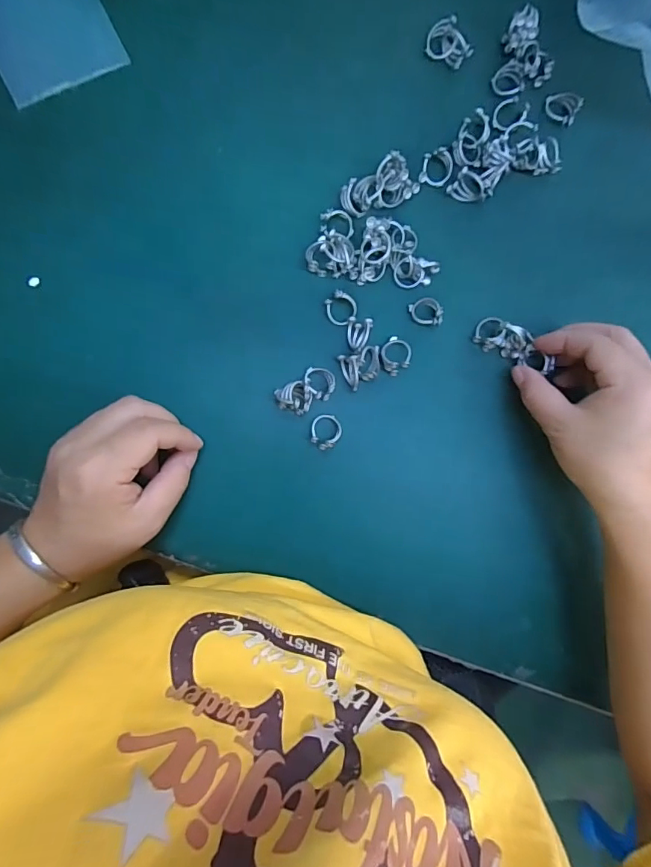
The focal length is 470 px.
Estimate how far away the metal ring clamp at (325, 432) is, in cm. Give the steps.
Endpoints: (325, 414), (325, 451)
Actual size ≈ 2.6 cm
Size in the image = 451 - 414 = 37 px
Depth = focal length * actual size / size in the image = 470 * 2.6 / 37 = 33.0 cm
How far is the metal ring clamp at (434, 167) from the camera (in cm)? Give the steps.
Endpoints: (439, 147), (439, 188)
Actual size ≈ 2.9 cm
Size in the image = 188 - 147 = 41 px
Depth = focal length * actual size / size in the image = 470 * 2.9 / 41 = 33.2 cm
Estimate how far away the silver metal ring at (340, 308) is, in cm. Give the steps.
Endpoints: (340, 290), (340, 326)
Actual size ≈ 2.5 cm
Size in the image = 326 - 290 = 36 px
Depth = focal length * actual size / size in the image = 470 * 2.5 / 36 = 32.6 cm
